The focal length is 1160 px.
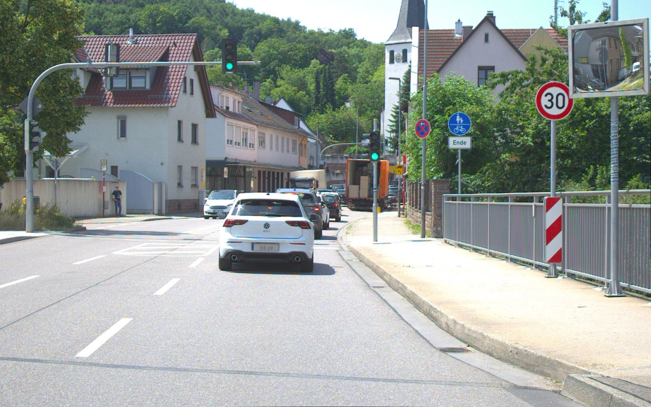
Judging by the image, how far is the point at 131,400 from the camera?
8.19 metres

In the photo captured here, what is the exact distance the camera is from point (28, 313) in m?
13.4

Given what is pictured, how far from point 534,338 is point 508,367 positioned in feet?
2.71

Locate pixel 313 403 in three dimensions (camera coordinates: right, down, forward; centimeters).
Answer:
(-7, 141, 810)

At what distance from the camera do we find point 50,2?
3995cm

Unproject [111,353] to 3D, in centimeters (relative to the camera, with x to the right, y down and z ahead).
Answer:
(-191, 138, 1046)

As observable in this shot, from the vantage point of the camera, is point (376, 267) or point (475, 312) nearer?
point (475, 312)

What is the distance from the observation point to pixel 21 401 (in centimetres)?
820

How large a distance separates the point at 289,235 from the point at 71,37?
22.4 m

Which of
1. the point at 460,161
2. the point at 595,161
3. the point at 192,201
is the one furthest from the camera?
the point at 192,201

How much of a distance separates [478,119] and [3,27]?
16.4 m

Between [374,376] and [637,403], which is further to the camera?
[374,376]

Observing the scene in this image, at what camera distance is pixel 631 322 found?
11.8 metres

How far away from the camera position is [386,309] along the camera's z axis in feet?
48.2

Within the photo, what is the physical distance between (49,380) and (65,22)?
32237mm

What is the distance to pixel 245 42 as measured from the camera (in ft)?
114

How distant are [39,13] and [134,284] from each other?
79.1 feet

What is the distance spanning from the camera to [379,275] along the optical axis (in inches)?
822

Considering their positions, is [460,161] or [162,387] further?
[460,161]

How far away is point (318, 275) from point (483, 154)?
17.0 metres

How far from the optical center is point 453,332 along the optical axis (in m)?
12.3

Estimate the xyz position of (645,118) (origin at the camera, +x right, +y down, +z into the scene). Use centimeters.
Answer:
(932, -231, 3357)

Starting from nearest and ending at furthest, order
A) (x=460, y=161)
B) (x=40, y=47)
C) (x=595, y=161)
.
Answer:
(x=595, y=161) → (x=460, y=161) → (x=40, y=47)
